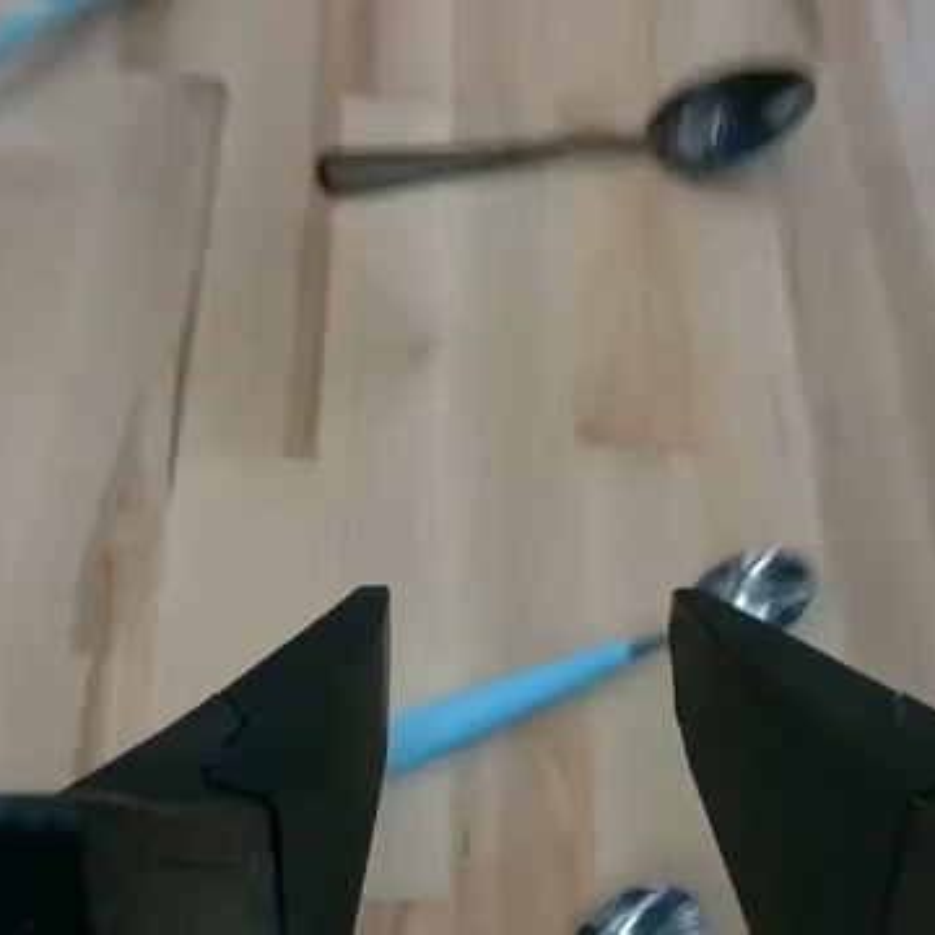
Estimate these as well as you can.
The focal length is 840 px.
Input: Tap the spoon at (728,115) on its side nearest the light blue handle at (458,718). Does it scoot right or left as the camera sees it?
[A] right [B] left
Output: [A]
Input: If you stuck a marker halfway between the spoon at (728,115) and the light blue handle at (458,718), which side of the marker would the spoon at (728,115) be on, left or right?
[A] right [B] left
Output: [A]
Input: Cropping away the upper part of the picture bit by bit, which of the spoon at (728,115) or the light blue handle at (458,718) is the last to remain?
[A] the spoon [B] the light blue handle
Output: [B]
